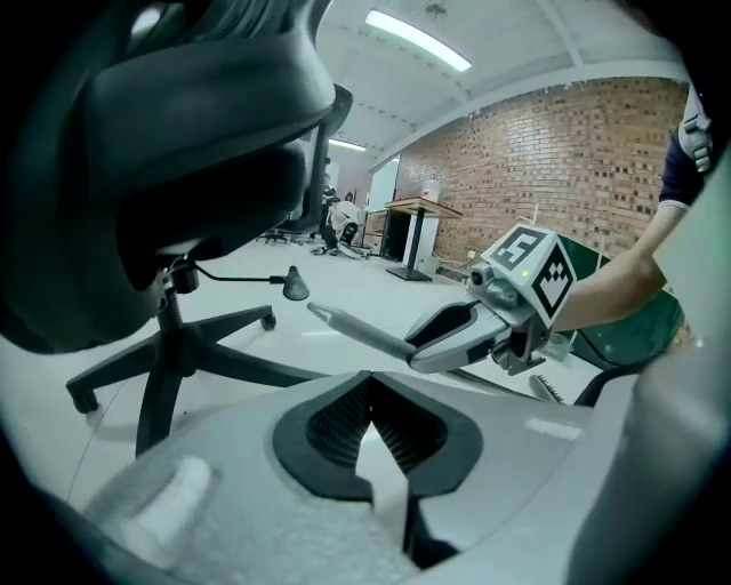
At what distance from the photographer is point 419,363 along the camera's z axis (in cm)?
16.2

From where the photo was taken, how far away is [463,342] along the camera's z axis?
0.15m

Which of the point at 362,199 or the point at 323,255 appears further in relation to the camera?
the point at 362,199

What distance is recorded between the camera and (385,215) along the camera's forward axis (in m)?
3.06

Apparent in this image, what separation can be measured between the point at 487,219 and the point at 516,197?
416 millimetres

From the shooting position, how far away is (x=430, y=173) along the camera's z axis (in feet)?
8.07

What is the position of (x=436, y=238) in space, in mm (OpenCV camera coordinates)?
(1032, -762, 2417)

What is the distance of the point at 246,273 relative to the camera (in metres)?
1.16

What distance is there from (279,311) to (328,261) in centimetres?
139.2

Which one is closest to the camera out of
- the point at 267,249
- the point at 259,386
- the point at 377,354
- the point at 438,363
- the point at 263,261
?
the point at 438,363

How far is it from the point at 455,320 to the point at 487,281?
6.3cm

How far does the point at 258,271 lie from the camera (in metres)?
1.27

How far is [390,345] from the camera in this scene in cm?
17.1

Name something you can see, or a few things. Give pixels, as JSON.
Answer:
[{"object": "red brick wall", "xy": [571, 161]}]

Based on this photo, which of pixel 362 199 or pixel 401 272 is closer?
pixel 401 272

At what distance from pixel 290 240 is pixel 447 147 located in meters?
3.31

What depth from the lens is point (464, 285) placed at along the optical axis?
1941 mm

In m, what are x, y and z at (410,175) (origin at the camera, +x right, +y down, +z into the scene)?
(0.831, -2.203, 2.936)
